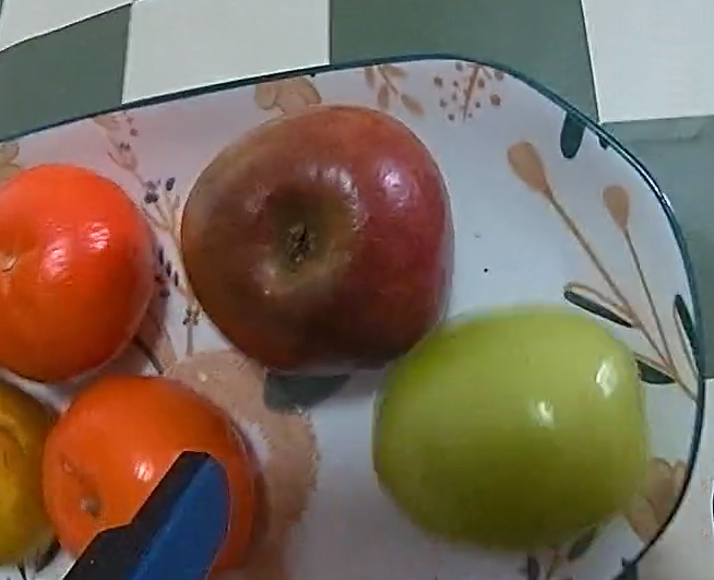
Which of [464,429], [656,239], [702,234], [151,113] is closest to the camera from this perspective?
[464,429]

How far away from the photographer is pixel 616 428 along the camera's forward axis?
0.123 meters

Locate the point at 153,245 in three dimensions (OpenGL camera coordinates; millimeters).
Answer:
(-65, 14, -207)

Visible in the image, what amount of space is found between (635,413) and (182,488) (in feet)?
0.288

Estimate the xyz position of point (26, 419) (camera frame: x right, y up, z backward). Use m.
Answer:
(-0.101, -0.039, -0.183)

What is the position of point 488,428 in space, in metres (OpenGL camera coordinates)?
(0.024, -0.026, -0.122)

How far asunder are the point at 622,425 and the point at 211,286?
0.090 metres

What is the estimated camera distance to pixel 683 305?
14.1 cm

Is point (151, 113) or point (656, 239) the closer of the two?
point (656, 239)

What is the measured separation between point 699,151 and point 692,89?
0.75 inches

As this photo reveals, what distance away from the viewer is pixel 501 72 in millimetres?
157

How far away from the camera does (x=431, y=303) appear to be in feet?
0.484

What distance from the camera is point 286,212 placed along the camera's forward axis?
133 millimetres

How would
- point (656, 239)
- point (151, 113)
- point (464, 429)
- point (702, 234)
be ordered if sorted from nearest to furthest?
point (464, 429), point (656, 239), point (702, 234), point (151, 113)

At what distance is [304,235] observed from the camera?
13.3 centimetres

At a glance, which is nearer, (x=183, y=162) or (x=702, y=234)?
(x=702, y=234)

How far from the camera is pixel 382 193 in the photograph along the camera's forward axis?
133 mm

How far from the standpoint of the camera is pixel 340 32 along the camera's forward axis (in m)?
0.203

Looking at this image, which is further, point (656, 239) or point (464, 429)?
point (656, 239)

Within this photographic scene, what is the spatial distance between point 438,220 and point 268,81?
0.069 m

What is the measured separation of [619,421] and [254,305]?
7.7 centimetres

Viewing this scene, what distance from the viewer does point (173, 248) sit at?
0.676 ft

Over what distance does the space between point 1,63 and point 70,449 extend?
18.4 cm
